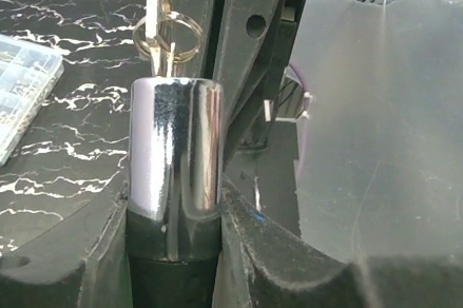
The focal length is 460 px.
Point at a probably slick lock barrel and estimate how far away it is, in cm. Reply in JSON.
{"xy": [173, 218], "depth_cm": 10.2}
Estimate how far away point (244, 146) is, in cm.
66.2
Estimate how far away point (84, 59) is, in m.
0.77
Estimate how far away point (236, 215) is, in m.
0.10
